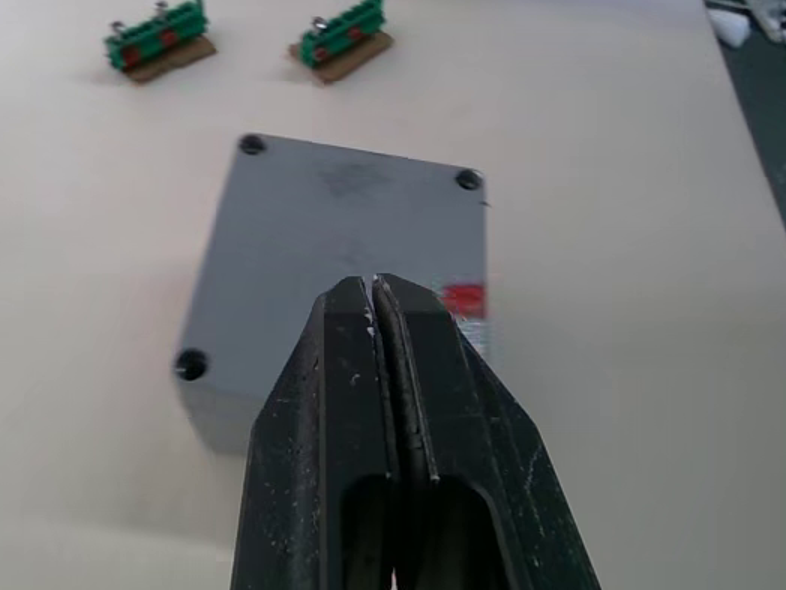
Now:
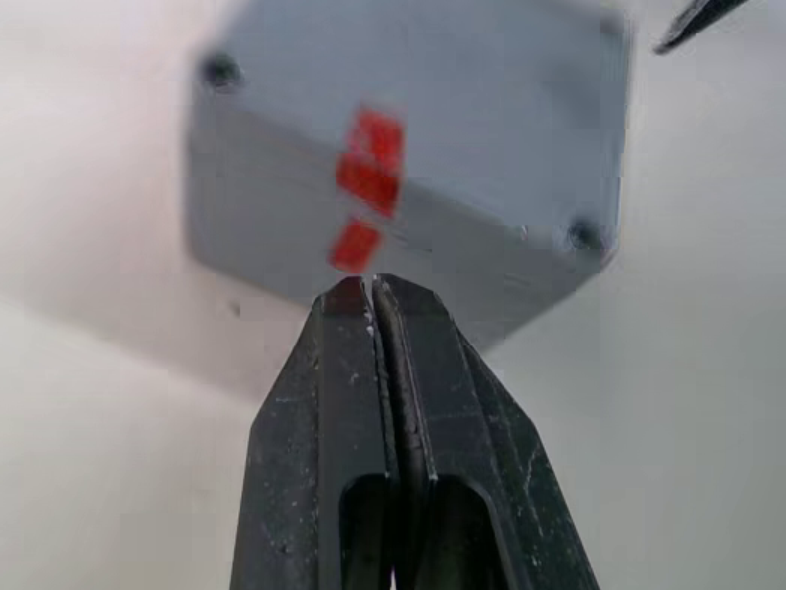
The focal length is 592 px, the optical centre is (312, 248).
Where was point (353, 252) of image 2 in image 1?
hidden
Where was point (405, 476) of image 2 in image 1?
on the gripper
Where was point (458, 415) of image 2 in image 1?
on the gripper
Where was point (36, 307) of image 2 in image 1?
[110, 489]
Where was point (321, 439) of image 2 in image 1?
on the gripper
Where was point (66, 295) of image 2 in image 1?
[130, 473]
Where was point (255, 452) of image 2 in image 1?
on the gripper
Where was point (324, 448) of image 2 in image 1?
on the gripper
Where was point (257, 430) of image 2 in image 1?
on the gripper
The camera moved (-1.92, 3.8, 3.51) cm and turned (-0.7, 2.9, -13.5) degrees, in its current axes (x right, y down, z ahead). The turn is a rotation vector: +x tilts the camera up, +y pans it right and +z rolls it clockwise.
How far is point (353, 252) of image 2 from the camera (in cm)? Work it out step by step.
Same point in image 1: hidden, so can't triangulate
Depth by eye ≈ 11.8 cm
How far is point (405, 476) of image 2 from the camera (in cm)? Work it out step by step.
Same point in image 1: it moves with the camera, so can't triangulate
Depth by eye ≈ 6.0 cm
